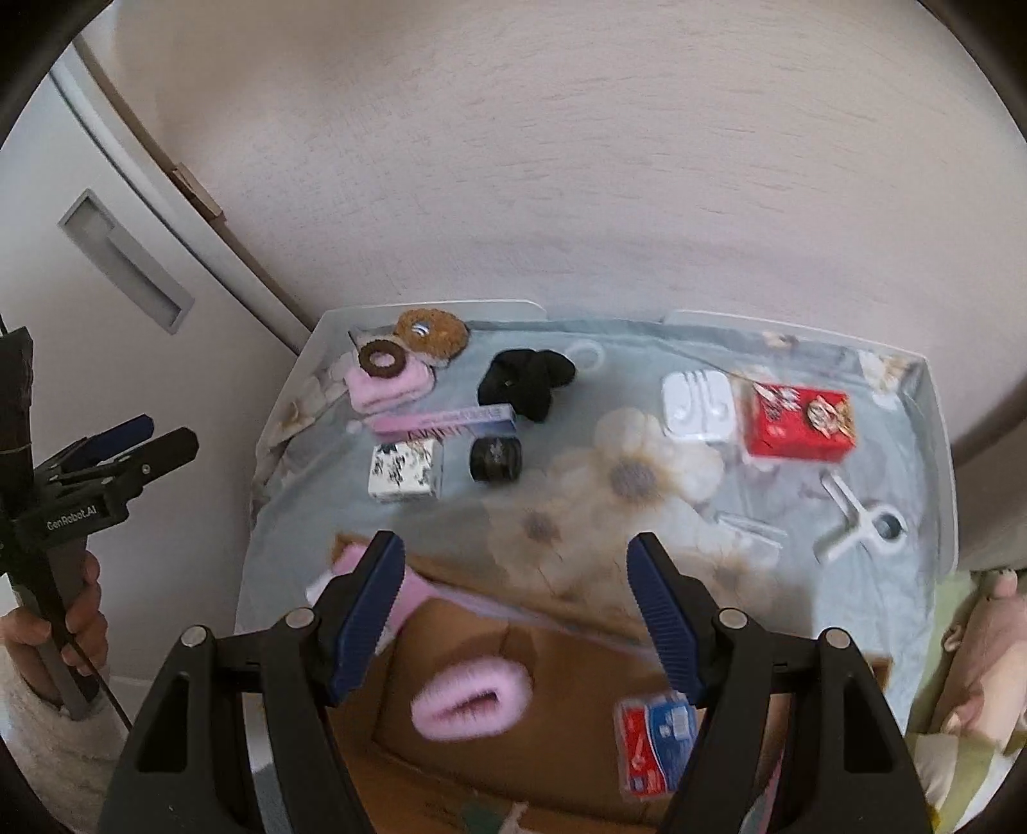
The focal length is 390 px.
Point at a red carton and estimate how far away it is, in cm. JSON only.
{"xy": [798, 420], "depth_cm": 22.8}
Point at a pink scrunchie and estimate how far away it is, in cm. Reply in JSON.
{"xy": [472, 698], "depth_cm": 19.3}
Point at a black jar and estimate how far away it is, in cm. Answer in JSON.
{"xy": [493, 459], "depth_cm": 28.9}
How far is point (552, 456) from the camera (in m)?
0.290
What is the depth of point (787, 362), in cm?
26.0
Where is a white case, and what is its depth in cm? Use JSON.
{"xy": [696, 404], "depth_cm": 26.8}
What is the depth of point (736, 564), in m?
0.210
